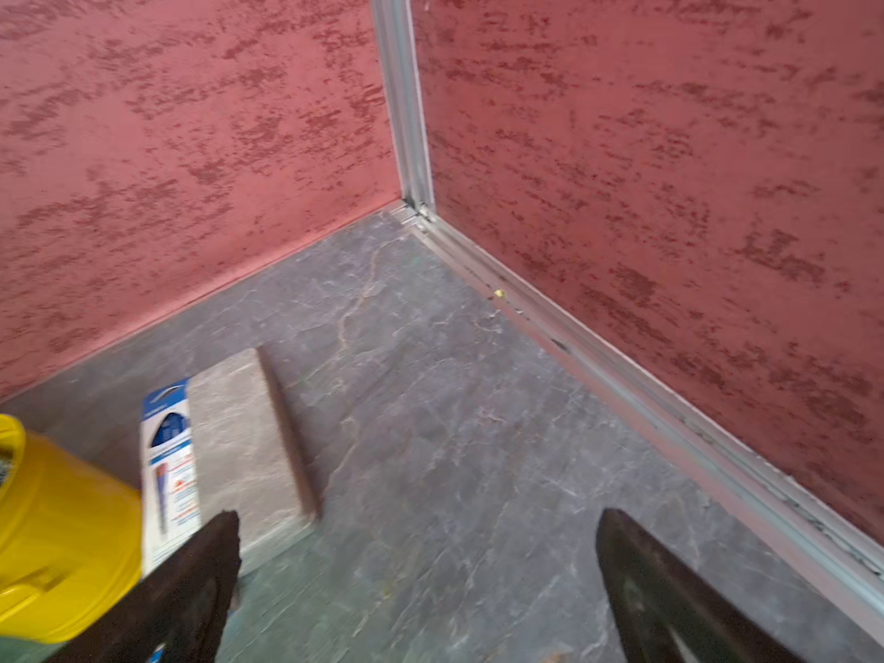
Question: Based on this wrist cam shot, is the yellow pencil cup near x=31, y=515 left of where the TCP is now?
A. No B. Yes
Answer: B

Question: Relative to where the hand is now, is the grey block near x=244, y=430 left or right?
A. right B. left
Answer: B

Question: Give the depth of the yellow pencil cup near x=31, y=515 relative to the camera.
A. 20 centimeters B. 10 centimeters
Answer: A

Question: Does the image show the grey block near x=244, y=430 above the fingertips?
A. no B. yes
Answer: B

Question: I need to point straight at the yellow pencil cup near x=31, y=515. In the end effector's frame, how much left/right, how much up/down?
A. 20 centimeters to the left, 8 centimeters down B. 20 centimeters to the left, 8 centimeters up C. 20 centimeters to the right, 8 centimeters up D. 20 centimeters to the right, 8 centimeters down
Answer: A

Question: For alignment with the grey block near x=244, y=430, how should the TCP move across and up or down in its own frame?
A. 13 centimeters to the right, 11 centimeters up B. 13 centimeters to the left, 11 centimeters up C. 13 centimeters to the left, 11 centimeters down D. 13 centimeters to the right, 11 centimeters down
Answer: C

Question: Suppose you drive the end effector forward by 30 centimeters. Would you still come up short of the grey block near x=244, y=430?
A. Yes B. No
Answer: B

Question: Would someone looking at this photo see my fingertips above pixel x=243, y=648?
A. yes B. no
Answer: A

